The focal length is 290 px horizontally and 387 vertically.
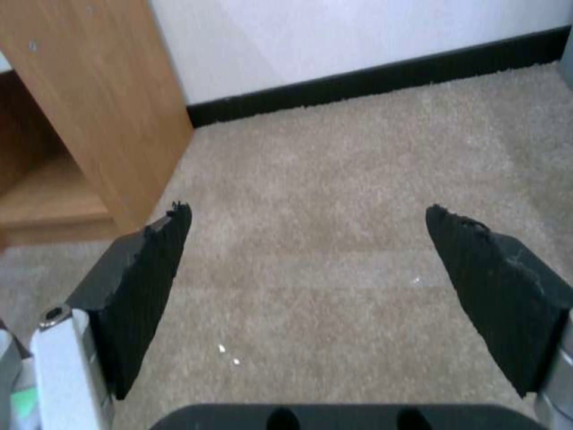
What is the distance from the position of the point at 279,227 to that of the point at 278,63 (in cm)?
32.8

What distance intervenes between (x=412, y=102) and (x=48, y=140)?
0.930m

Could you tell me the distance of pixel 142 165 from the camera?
0.608 metres

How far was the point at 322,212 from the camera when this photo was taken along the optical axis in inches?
19.77

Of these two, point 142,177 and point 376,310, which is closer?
point 376,310

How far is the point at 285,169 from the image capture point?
1.963 ft

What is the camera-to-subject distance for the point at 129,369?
0.257ft

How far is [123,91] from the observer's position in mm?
569

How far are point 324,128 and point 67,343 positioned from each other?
2.045 feet

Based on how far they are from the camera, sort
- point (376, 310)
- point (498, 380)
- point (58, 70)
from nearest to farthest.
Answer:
1. point (498, 380)
2. point (376, 310)
3. point (58, 70)

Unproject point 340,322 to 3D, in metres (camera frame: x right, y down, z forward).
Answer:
(0.070, 0.103, 0.379)

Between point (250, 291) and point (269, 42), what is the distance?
17.00 inches

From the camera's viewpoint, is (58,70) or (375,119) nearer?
(58,70)

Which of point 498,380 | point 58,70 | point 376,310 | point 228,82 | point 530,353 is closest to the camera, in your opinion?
point 530,353

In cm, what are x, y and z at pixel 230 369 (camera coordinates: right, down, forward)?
(-7.4, 15.0, 38.0)

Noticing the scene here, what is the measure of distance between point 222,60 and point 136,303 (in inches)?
26.87

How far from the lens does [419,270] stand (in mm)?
394

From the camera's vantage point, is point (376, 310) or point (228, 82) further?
point (228, 82)

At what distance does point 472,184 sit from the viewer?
45.5 cm

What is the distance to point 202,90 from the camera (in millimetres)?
742

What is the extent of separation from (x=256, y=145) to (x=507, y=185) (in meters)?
0.480

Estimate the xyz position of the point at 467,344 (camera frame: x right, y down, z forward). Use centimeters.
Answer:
(20.4, 10.8, 32.7)

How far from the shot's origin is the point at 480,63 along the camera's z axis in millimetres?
607
